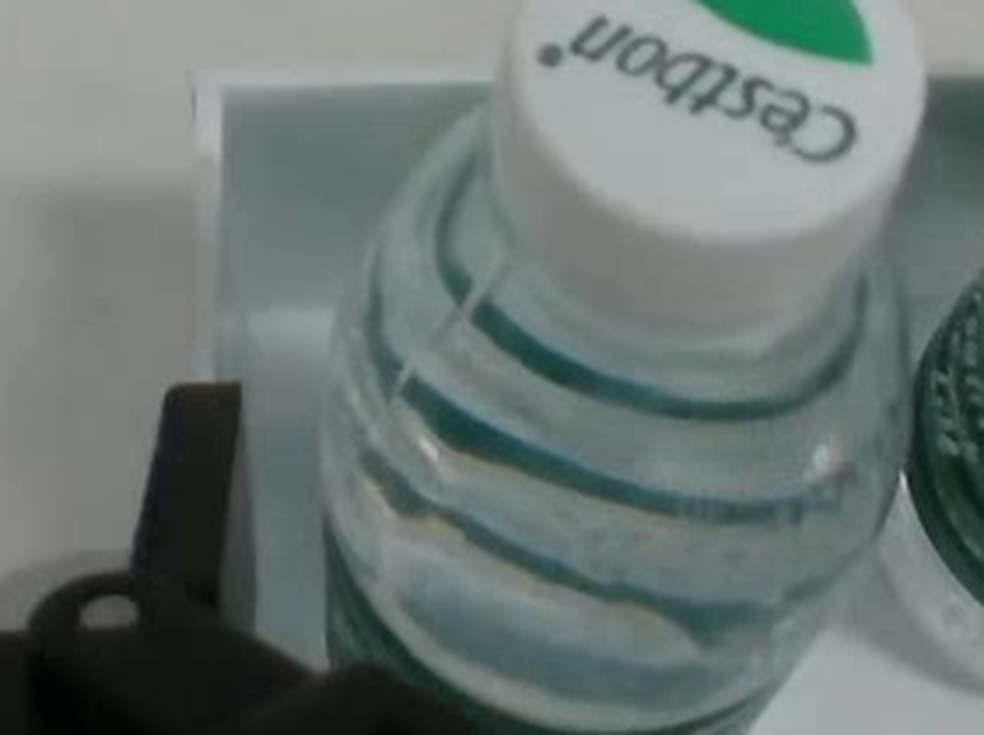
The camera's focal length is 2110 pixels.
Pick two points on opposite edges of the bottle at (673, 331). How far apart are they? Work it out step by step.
True span ≈ 5.2 cm
Edge pixels: (393, 204), (903, 436)
Span in the image = √((903 - 393)² + (436 - 204)²) = 560 px
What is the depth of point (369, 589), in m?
0.22
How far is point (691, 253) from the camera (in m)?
0.15
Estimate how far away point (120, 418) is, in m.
0.35
